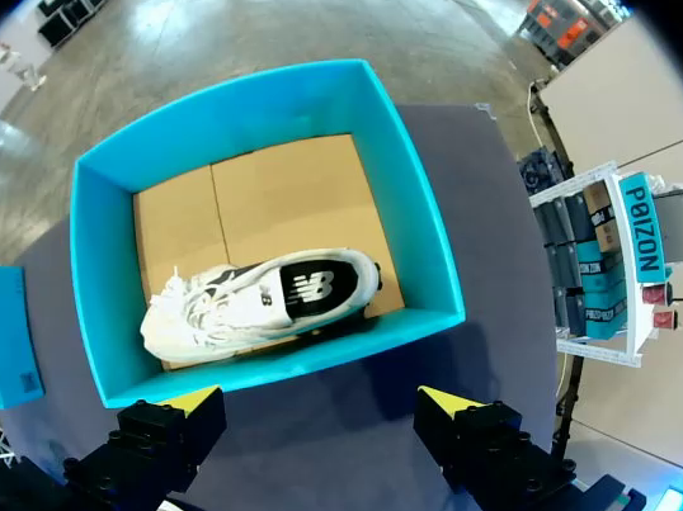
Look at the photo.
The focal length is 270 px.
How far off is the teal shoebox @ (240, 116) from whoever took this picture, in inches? Around 10.2 in
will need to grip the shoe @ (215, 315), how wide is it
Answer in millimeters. Around 73 mm
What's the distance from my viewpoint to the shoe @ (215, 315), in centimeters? Around 24.5 cm
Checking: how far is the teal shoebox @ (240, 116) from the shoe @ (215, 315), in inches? Around 9.2 in
